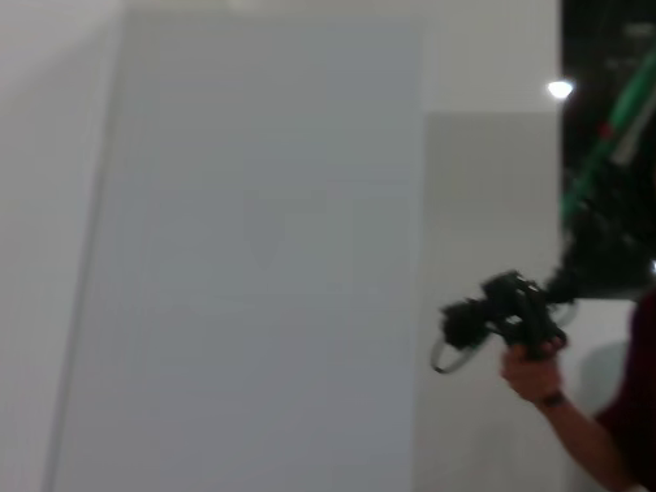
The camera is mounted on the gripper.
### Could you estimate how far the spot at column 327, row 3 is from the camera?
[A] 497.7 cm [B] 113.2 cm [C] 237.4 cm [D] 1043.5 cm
[C] 237.4 cm

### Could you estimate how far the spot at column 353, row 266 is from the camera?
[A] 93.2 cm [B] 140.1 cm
[A] 93.2 cm

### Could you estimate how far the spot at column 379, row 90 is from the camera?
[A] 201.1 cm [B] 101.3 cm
[B] 101.3 cm

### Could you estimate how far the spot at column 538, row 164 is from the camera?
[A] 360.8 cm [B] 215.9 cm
[B] 215.9 cm

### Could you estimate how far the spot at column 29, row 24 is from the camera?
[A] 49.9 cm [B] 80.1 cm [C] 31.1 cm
[B] 80.1 cm

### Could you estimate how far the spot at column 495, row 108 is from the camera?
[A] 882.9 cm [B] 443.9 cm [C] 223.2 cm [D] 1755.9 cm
[C] 223.2 cm

